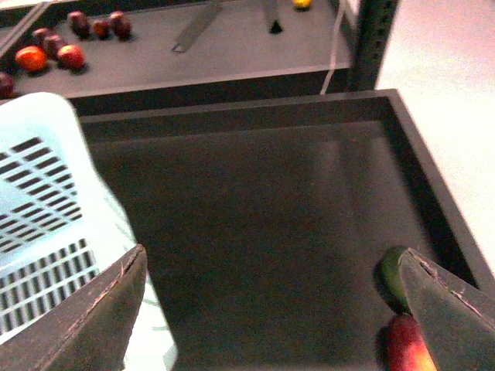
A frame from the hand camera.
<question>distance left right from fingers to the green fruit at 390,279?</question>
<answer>Just about 21.0 cm right.</answer>
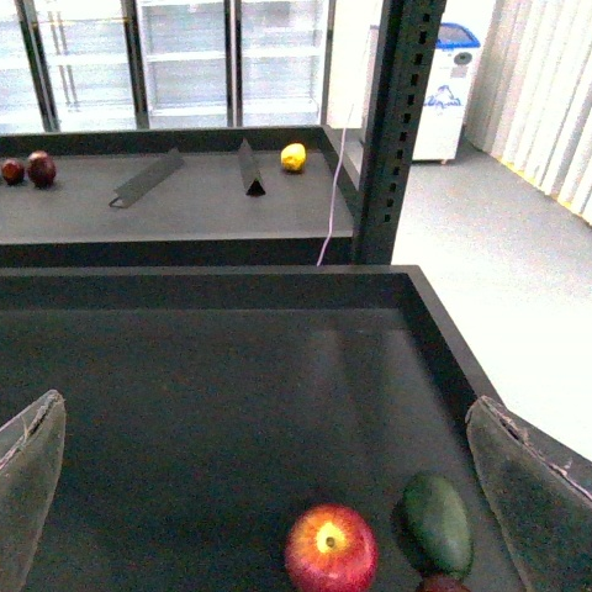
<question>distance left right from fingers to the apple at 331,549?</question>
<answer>Just about 8.1 cm right.</answer>
